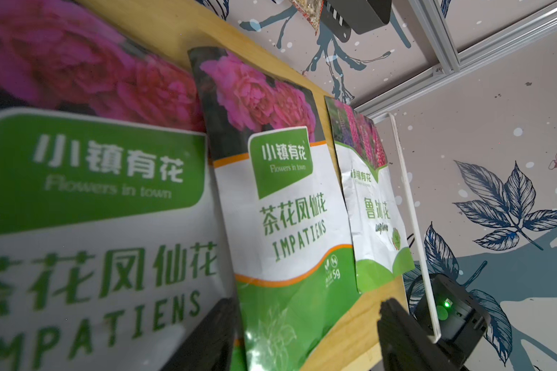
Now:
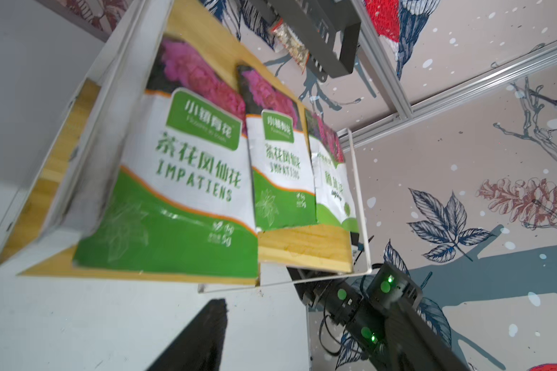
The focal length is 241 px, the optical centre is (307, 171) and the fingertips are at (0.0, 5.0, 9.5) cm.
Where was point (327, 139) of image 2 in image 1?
[362, 138]
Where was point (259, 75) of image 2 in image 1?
[238, 60]
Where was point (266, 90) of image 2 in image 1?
[255, 89]
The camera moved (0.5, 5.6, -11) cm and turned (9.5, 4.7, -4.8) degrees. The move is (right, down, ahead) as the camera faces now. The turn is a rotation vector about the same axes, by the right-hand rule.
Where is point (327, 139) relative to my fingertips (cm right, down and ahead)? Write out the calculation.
Match in image 1: (362, 138)
Lens distortion: small
Corrected for the turn = (362, 138) rotated by (-9.5, -4.7, 4.8) degrees = (342, 182)
Shift in y = 182 - 139 = 43 px
Pixels from centre = 182 - 171 = 11 px
Depth = (focal length × move down - pixels from centre × move ahead) / shift = (241 × 5.6 - 11 × (-11)) / 43 = (1349.6 - (-121)) / 43 = 1470.6 / 43 = 34.2 cm
Right of the camera ≈ 2.8 cm
Down from the camera ≈ -4.3 cm
From the fingertips = (right, down, depth) - fingertips = (2.8, -4.3, 34.2) - (0.0, 5.0, 9.5) = (2.8, -9.3, 24.7) cm
Between the fingers? no
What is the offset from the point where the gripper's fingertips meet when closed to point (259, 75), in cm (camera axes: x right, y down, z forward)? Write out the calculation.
Match in image 1: (238, 60)
Lens distortion: small
Corrected for the turn = (238, 60) rotated by (-9.5, -4.7, 4.8) degrees = (229, 97)
Shift in x = 229 - 259 = -30 px
Pixels from centre = 229 - 307 = -78 px
Depth = (focal length × move right - pixels from centre × move ahead) / shift = (241 × 0.5 - (-78) × (-11)) / (-30) = (120.5 - 858) / (-30) = -737.5 / (-30) = 24.6 cm
Right of the camera ≈ -4.9 cm
Down from the camera ≈ -9.2 cm
From the fingertips = (right, down, depth) - fingertips = (-4.9, -9.2, 24.6) - (0.0, 5.0, 9.5) = (-4.9, -14.2, 15.1) cm
Between the fingers? no
